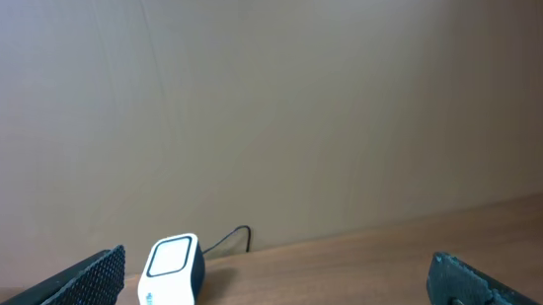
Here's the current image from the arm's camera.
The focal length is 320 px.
Q1. Say the depth of pixel (220,82). Use cm. Return JSON.
A1. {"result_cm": 60.1}

Q2. What's the range from the camera to pixel (16,36)? Use cm. Return JSON.
A2. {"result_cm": 61.1}

Q3. What distance separates pixel (108,9) from the camera? Use cm. Return JSON.
A3. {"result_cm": 58.9}

Q4. How far is it from pixel (463,205) over to pixel (108,9)? Use cm. Return JSON.
A4. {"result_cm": 77.1}

